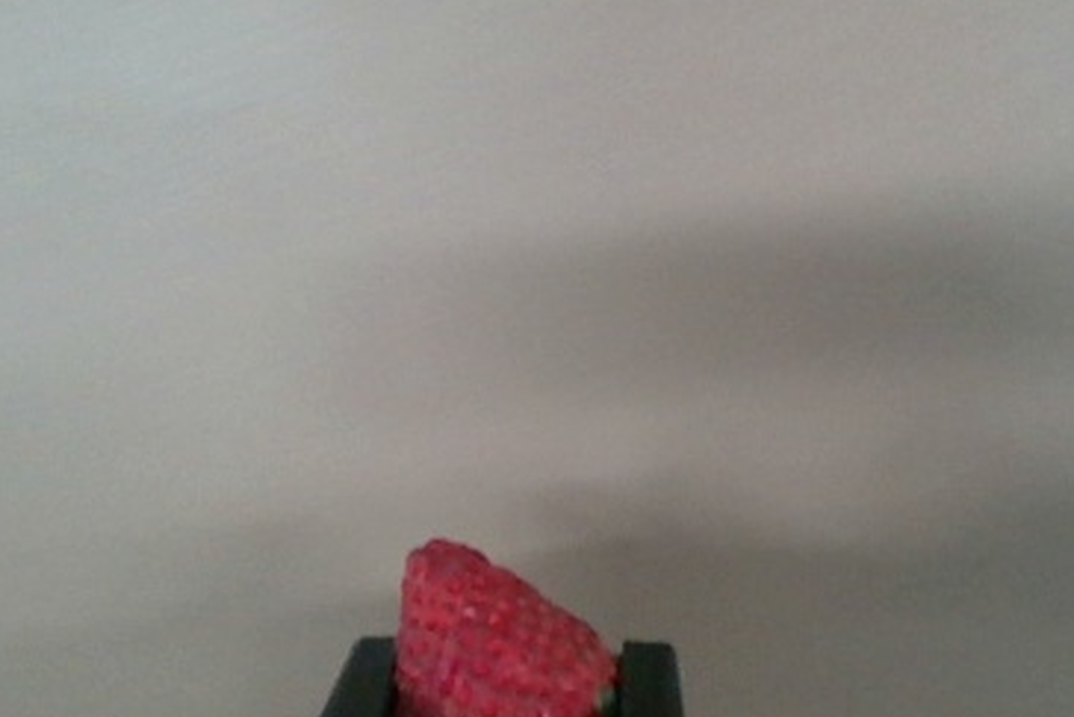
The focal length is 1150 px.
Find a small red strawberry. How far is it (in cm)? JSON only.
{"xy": [494, 700], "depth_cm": 13.8}
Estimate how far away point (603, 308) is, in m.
0.20
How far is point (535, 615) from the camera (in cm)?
14.9
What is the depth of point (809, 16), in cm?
19.5
